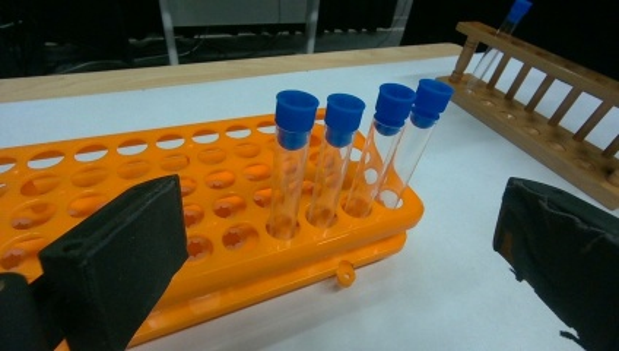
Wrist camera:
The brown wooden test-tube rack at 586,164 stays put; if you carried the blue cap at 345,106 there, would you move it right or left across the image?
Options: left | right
right
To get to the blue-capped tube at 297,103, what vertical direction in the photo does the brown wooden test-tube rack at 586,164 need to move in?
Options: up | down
up
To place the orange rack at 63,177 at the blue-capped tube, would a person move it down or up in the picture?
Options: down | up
up
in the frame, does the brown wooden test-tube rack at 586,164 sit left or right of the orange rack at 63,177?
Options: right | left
right
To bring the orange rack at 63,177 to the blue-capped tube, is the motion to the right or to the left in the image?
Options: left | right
right
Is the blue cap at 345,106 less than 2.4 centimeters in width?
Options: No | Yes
Yes
